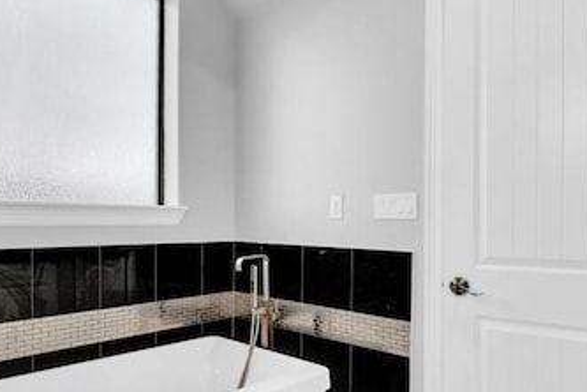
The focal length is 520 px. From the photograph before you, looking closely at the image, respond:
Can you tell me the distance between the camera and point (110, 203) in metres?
2.23

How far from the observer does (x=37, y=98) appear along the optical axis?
7.05ft

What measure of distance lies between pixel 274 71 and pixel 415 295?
4.34 ft

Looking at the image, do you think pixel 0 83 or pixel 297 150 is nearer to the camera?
pixel 0 83

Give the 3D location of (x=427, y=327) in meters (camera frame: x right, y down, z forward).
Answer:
(0.53, 0.53, 2.10)

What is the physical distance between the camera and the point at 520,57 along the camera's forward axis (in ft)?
6.21

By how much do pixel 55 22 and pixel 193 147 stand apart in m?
0.85

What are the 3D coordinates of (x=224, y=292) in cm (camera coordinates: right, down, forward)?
(-38, 52, 277)

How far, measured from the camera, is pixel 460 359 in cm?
200

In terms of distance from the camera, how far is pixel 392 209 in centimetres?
222

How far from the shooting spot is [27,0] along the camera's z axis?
212 centimetres

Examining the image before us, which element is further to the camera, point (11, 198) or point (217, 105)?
point (217, 105)

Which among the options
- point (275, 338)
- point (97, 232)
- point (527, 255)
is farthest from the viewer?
point (275, 338)

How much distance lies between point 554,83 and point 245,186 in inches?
60.5

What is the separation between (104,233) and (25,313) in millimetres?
464

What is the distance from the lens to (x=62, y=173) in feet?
7.34

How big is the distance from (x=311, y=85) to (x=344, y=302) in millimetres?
1040

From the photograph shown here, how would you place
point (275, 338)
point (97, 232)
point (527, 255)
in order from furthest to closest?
point (275, 338)
point (97, 232)
point (527, 255)

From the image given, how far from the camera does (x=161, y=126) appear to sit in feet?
8.67

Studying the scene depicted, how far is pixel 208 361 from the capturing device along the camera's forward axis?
2.40 m

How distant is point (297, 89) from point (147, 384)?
5.07ft

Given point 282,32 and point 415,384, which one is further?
point 282,32

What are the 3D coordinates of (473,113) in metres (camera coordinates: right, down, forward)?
(0.66, -0.30, 1.99)
